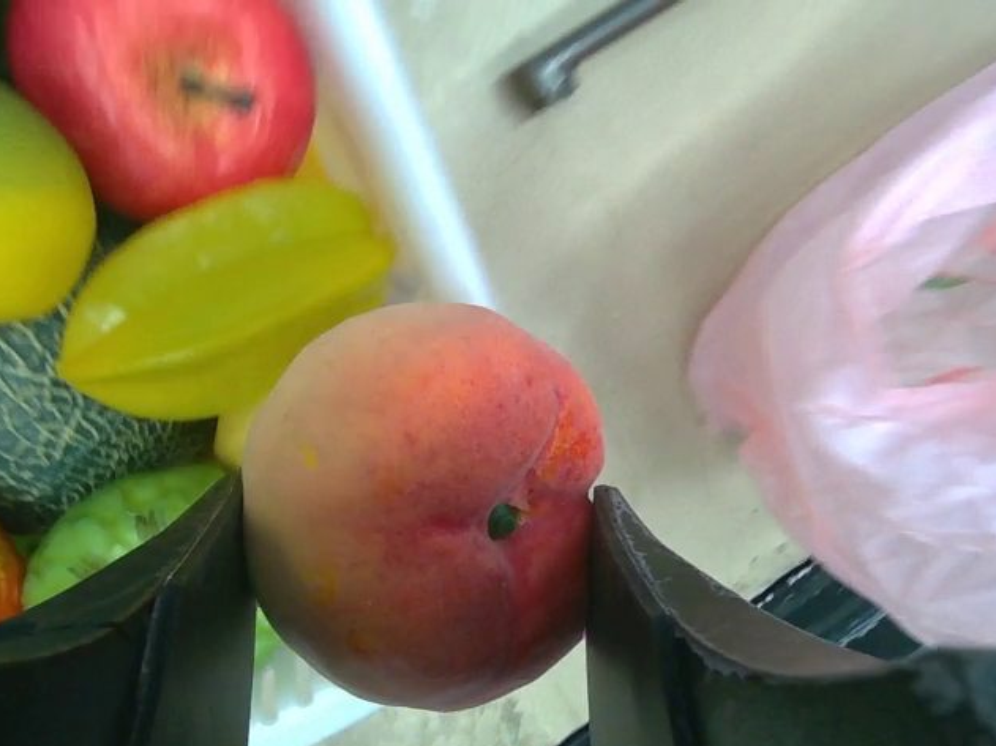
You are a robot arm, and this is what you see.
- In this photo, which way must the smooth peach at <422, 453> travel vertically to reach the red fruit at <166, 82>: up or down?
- up
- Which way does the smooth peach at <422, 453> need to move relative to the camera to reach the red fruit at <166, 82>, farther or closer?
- farther
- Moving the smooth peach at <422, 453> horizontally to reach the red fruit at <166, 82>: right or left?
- left
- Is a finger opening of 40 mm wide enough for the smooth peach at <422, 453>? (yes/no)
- no
